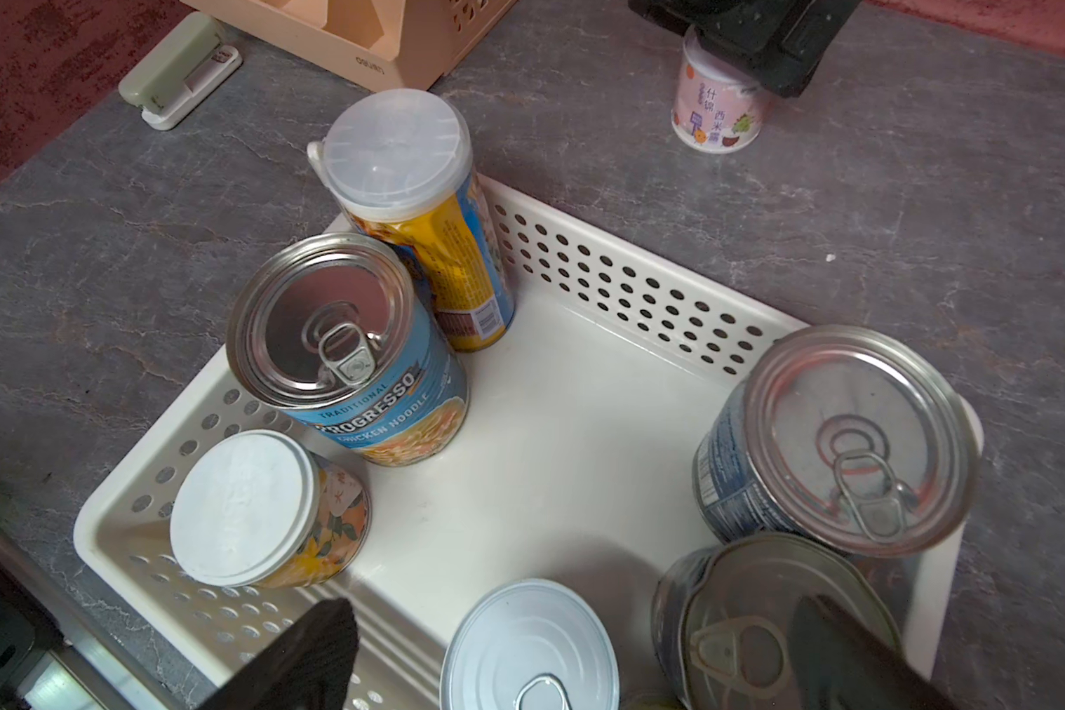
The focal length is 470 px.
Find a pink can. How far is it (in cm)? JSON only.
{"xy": [720, 118], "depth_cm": 36.1}
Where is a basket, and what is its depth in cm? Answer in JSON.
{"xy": [628, 273], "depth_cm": 27.1}
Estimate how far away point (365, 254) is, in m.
0.226
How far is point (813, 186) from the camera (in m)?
0.369
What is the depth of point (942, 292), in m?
0.328
